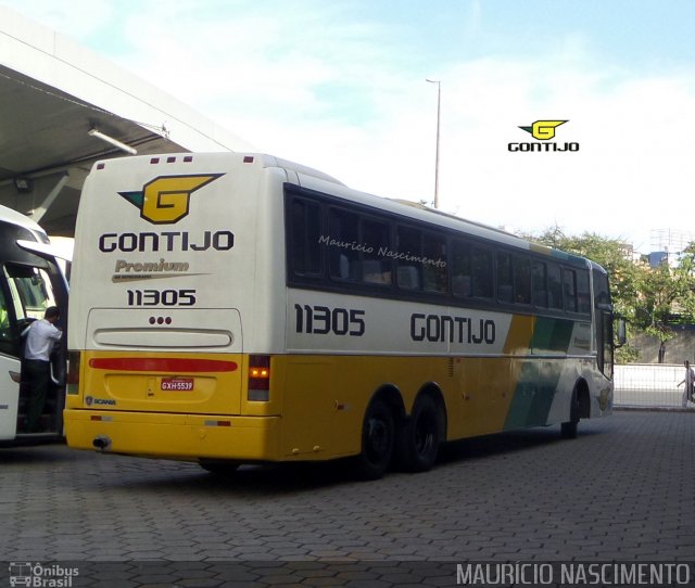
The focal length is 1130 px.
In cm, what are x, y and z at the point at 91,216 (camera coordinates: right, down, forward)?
(-257, -78, 1137)

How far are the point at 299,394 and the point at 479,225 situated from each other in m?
5.78

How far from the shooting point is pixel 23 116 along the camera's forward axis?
1011 inches

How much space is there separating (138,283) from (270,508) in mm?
2607

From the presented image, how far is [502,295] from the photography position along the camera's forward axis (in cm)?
1591

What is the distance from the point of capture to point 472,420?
49.1 ft

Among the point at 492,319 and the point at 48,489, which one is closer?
the point at 48,489

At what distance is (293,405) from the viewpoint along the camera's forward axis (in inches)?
424

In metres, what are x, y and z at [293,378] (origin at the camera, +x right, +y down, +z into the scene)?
(-0.51, 0.80, 10.79)

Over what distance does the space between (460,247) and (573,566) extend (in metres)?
7.75

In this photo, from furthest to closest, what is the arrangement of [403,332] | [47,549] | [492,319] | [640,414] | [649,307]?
[649,307]
[640,414]
[492,319]
[403,332]
[47,549]

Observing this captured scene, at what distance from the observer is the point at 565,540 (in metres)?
8.34

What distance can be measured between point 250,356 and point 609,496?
382 centimetres

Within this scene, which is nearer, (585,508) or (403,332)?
(585,508)

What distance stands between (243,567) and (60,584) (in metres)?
1.17

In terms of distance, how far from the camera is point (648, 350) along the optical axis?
211 feet

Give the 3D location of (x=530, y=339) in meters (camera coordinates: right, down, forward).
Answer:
(2.75, 0.68, 16.97)

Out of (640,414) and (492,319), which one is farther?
(640,414)

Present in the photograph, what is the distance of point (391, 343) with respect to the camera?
12.7 metres

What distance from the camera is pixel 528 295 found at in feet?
55.6

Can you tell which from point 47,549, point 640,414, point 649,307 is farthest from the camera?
point 649,307

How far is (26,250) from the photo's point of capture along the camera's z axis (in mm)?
13953

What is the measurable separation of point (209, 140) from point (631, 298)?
1443 inches
